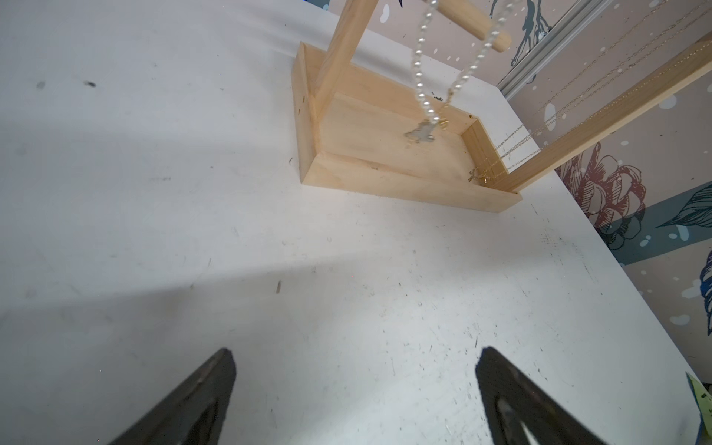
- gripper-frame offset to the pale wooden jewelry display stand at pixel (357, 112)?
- The gripper should go 4 mm to the right, 56 mm up and 278 mm forward.
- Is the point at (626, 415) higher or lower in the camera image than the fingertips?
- The point at (626, 415) is lower in the camera image.
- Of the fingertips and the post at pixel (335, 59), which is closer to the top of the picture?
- The post at pixel (335, 59) is closer to the top edge than the fingertips.
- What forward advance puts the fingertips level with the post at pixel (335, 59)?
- Around 176 mm to go.
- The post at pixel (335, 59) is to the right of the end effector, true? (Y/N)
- N
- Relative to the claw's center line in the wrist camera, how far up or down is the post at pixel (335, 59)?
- Nudge it 104 mm up.
